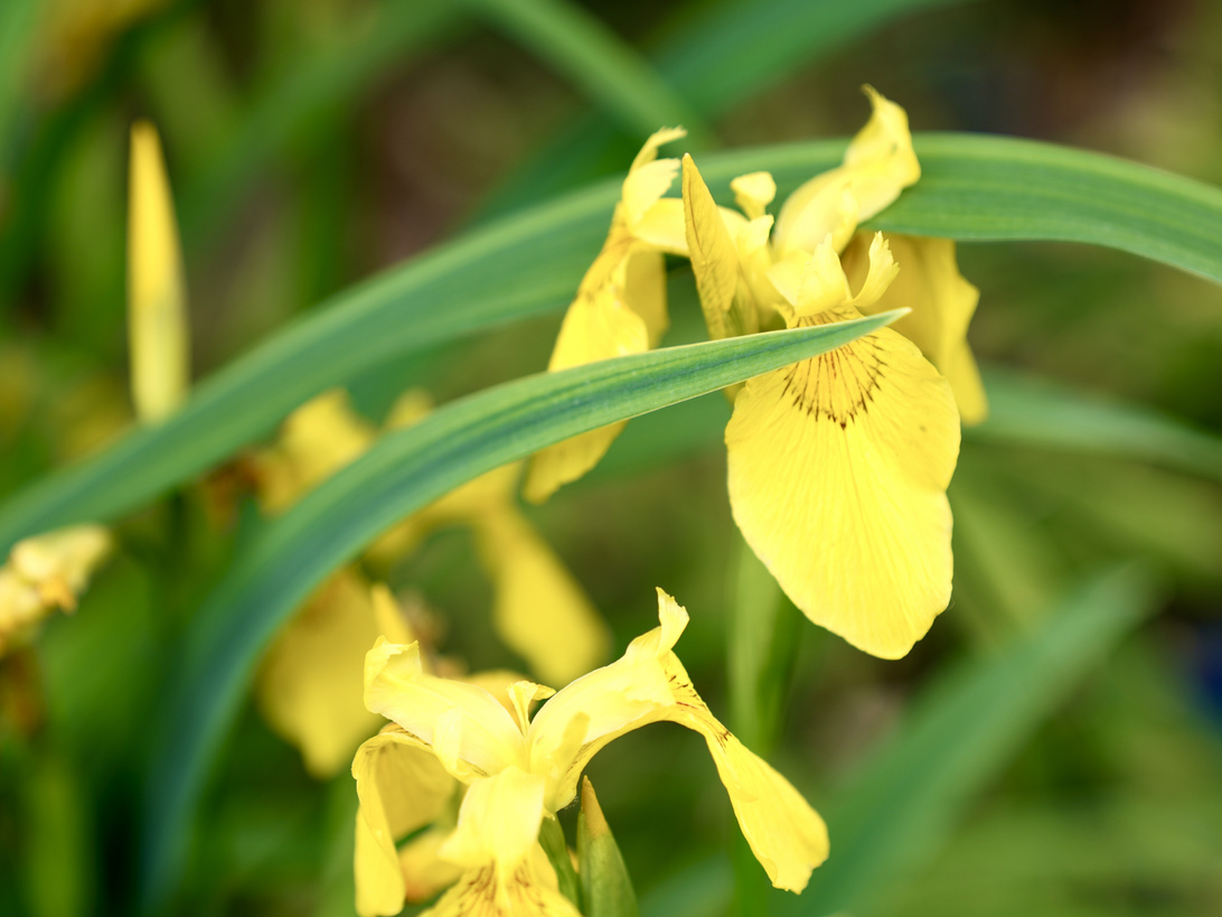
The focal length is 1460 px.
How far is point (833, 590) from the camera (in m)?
0.21
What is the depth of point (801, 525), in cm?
21.7
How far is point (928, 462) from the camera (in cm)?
21.8
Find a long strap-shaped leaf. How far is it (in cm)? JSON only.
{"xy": [395, 499], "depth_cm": 26.3}
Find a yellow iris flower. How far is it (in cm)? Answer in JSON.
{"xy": [853, 400], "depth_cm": 22.6}
